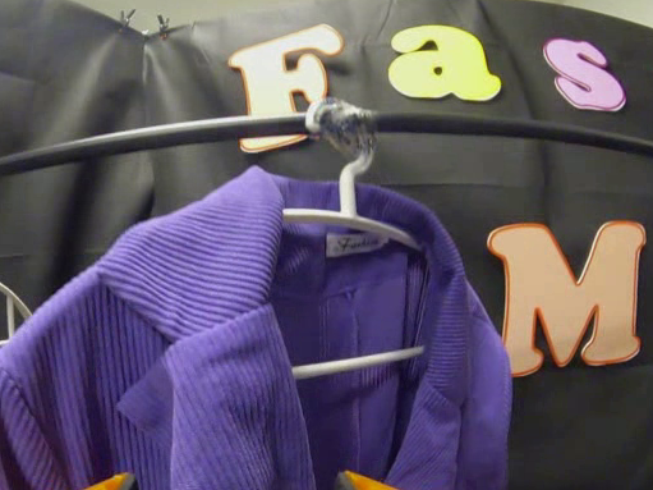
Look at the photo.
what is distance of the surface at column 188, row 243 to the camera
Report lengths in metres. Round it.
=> 0.16
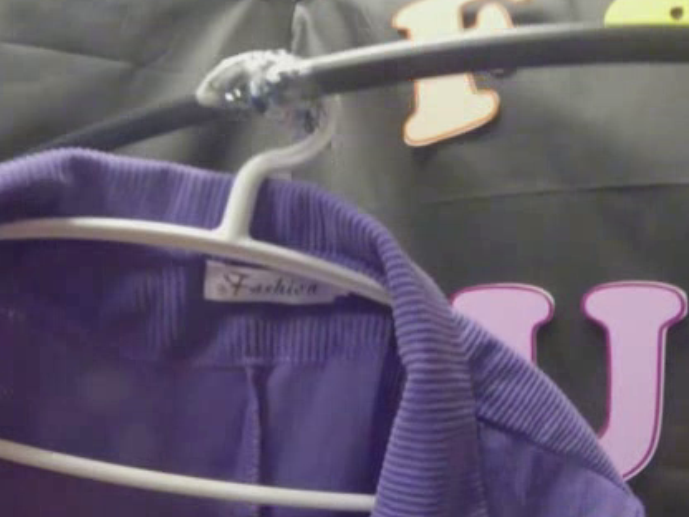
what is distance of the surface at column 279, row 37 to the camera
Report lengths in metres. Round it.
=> 1.06
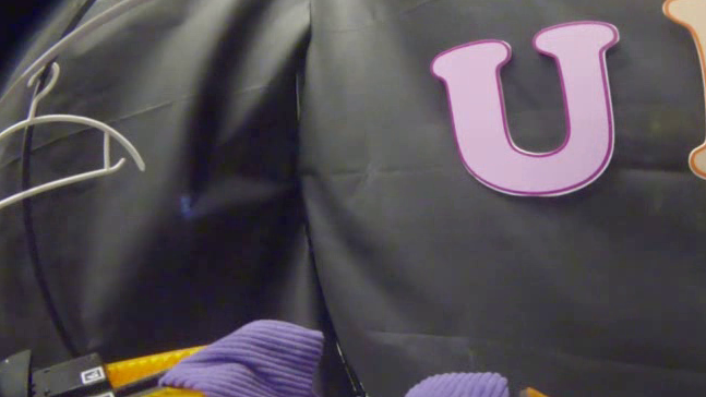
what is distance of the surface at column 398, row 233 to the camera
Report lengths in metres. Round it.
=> 0.58
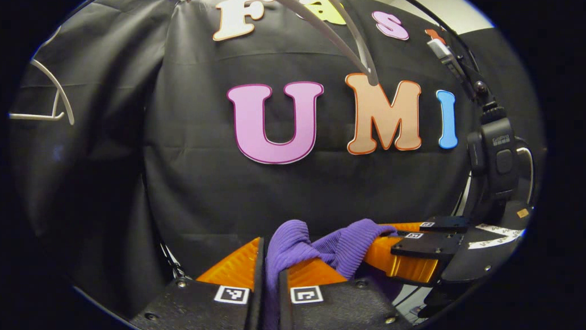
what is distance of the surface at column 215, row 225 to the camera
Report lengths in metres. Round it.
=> 0.56
